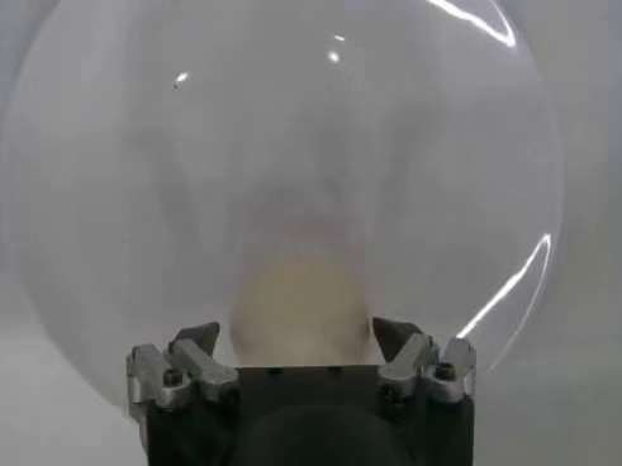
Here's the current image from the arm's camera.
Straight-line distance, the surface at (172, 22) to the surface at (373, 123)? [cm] 13.4 centimeters
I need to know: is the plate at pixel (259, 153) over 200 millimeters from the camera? yes
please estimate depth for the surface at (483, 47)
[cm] 25.6 centimeters
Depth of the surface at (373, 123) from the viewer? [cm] 26.1 centimeters
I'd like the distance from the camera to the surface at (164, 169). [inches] 9.7 inches
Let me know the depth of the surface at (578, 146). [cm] 28.0 centimeters
